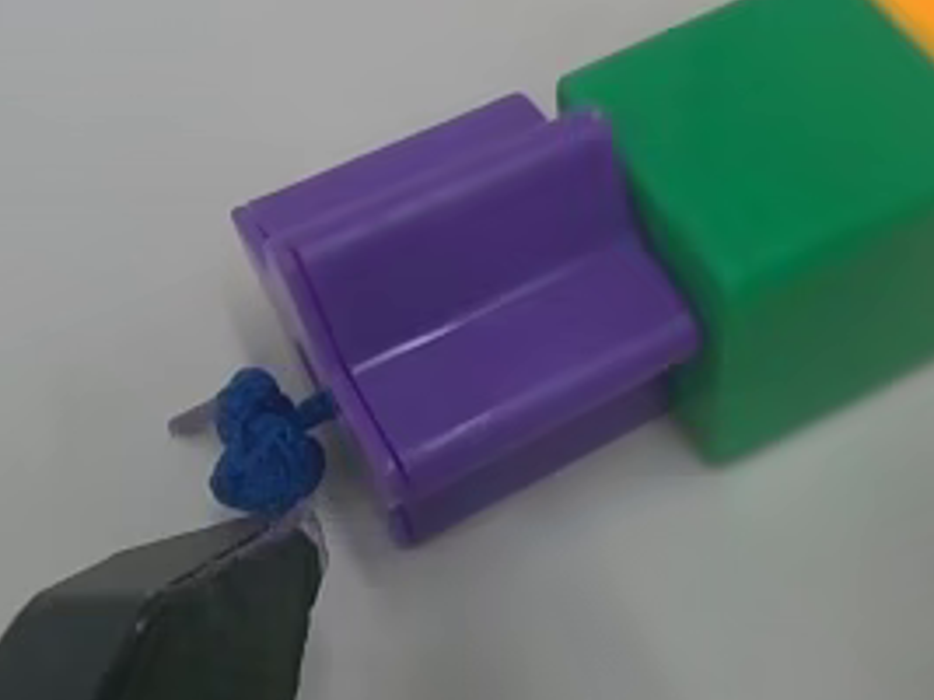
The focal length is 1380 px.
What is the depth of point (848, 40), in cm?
13.7
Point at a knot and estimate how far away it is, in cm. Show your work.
Position in the image: (257, 446)
Opposite edges: (225, 389), (309, 496)
Apparent span = √((309 − 225)² + (496 − 389)²) = 136 px
Physical span ≈ 1.4 cm
Depth = focal length × physical span ÷ apparent span = 1380 × 1.4 ÷ 136 = 14.2 cm
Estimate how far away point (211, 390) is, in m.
0.144
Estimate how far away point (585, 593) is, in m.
0.134
